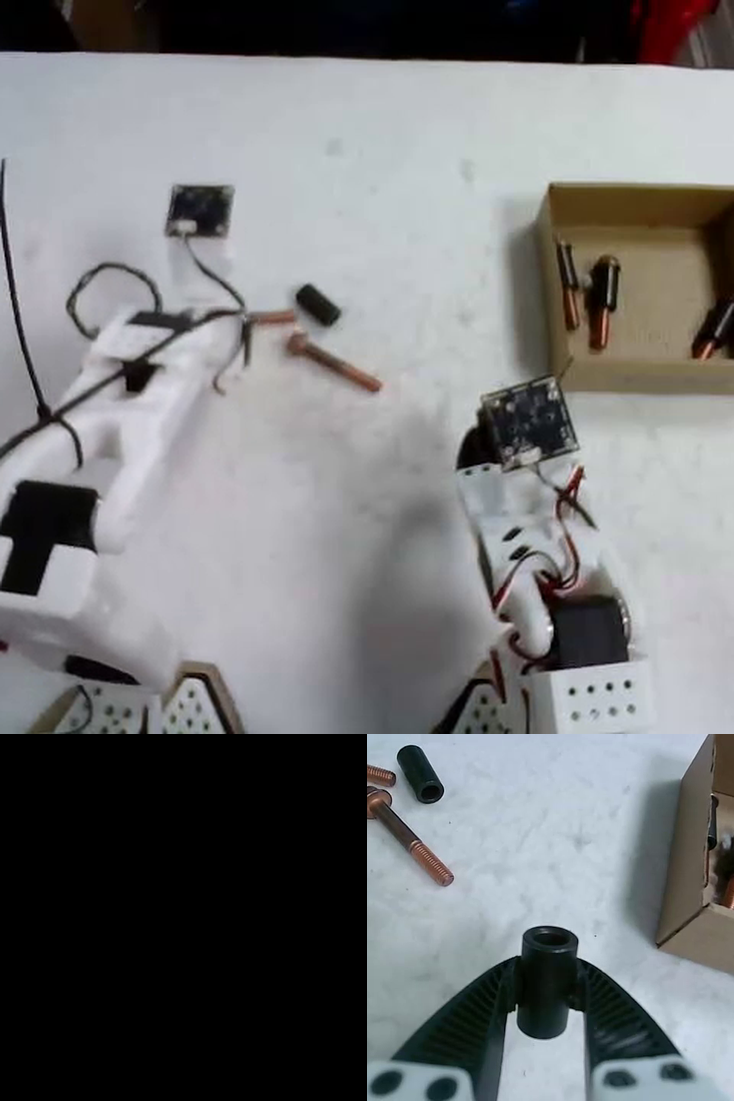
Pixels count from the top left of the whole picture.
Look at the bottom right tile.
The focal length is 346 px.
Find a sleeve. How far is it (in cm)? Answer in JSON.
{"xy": [549, 994], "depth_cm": 12.2}
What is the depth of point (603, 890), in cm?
20.8
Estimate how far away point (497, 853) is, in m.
0.213
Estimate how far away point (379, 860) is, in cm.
20.3
